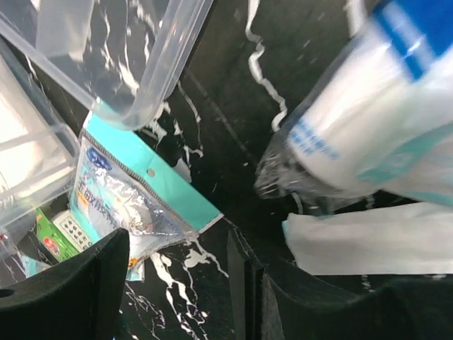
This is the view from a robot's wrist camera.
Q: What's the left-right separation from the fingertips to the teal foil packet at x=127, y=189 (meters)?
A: Left by 0.027 m.
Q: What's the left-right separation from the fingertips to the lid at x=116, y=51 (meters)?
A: Left by 0.027 m.
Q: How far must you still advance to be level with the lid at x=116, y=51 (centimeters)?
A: 6.5 cm.
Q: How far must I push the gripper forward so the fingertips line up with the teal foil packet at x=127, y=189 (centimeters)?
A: 2.9 cm.
